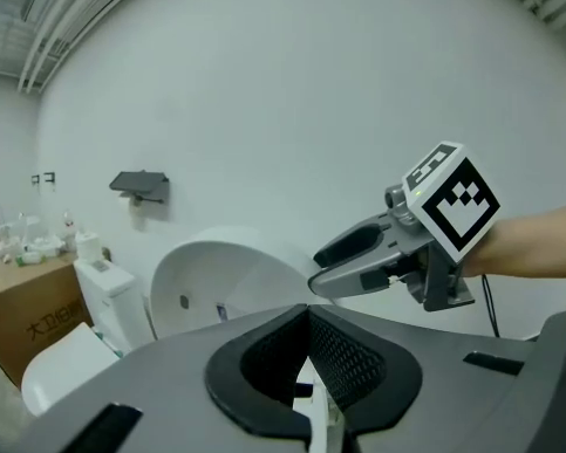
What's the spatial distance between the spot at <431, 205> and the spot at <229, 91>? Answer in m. Roughly 0.638 metres
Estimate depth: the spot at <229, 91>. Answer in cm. Roughly 48.3 centimetres
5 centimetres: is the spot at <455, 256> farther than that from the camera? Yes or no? Yes
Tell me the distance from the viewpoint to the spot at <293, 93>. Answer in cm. Roughly 44.0 centimetres
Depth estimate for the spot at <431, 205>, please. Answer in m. Roughly 0.100 metres
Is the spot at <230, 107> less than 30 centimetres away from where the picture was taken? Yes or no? No
